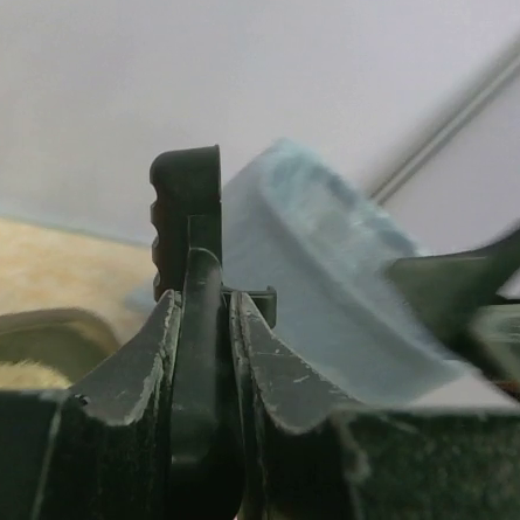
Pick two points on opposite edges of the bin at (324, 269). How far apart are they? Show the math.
True size ≈ 24.3 cm
Edge pixels: (235, 176), (439, 385)
Size in the image = √((439 - 235)² + (385 - 176)²) = 292 px
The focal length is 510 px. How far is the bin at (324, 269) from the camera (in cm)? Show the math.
Distance from the camera = focal length × true size / size in the image = 510 × 24.3 / 292 = 42.4 cm
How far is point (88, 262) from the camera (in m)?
0.698
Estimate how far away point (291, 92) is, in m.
0.740
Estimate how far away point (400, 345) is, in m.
0.383
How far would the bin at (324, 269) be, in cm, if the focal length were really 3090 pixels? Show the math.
Distance from the camera = focal length × true size / size in the image = 3090 × 24.3 / 292 = 257.1 cm
